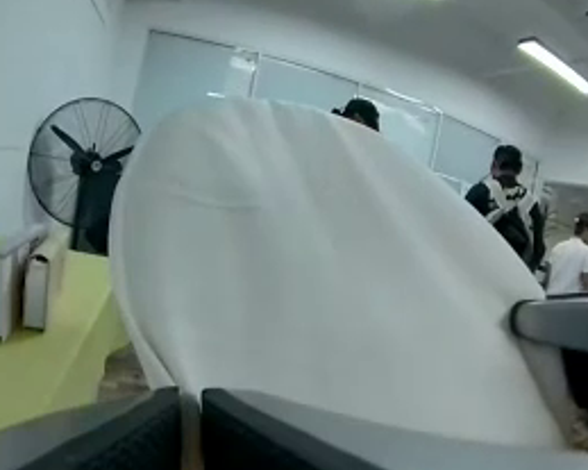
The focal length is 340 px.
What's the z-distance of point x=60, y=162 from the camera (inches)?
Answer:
69 in.
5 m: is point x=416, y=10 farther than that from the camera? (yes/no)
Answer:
No.
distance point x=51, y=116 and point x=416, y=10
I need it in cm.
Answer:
407 cm.
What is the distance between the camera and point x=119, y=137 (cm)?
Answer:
192 cm.
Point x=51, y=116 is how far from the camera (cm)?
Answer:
145 cm.
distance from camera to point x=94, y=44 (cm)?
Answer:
205 cm.
